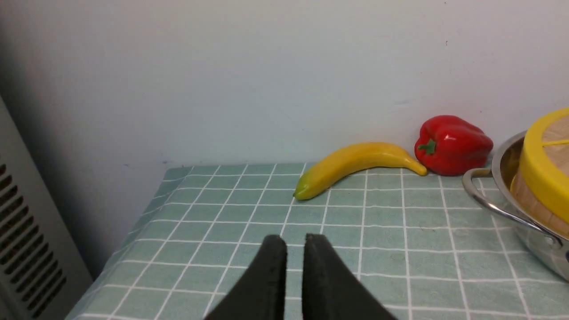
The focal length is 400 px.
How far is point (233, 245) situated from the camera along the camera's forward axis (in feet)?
1.526

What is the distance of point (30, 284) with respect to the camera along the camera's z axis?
550mm

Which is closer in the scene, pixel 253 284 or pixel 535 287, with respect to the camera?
pixel 253 284

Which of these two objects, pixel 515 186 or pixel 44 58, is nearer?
pixel 515 186

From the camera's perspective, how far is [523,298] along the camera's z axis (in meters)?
0.347

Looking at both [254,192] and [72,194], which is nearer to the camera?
[254,192]

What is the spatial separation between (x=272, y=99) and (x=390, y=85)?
0.551ft

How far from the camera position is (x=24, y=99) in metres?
0.680

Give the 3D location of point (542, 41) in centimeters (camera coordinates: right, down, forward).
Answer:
(30.7, -14.9, 48.3)

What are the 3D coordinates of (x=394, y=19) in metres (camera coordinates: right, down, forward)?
(0.136, -0.183, 0.504)

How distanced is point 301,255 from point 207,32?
334 mm

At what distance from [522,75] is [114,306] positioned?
0.544 m

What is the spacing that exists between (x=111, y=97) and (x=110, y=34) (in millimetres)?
101

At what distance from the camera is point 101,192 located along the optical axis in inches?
29.63

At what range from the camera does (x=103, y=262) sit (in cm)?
84.9

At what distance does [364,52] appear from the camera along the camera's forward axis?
53.1 centimetres

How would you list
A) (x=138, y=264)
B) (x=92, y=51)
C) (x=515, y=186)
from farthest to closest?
(x=92, y=51) > (x=138, y=264) > (x=515, y=186)

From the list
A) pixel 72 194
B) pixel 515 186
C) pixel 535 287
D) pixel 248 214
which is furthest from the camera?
pixel 72 194

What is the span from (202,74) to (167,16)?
91 mm

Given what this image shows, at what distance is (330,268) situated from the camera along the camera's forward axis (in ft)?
0.306

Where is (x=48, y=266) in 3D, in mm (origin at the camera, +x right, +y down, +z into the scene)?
(-346, 148, 588)

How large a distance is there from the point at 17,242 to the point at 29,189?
77 mm

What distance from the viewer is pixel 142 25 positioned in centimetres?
57.5
